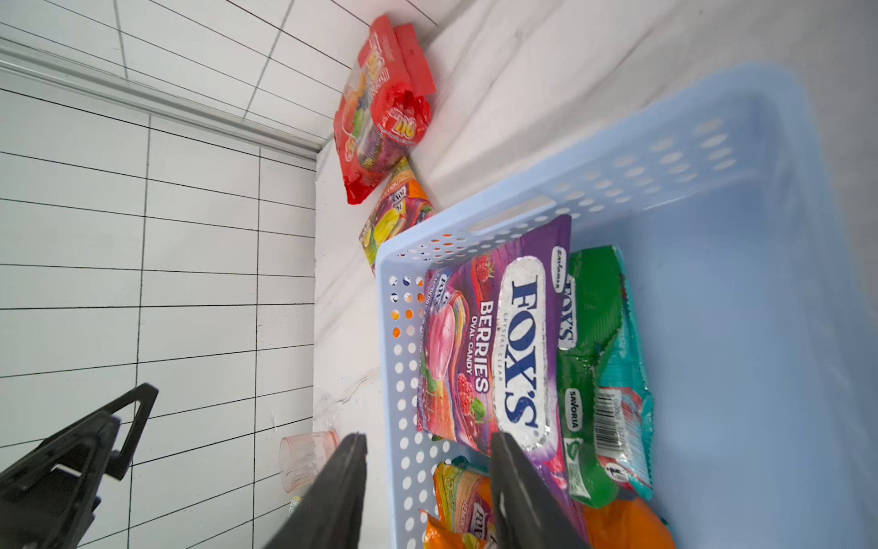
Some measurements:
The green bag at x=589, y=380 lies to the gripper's right.
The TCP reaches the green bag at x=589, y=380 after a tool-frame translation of 95 mm right, 45 mm down and 74 mm forward.
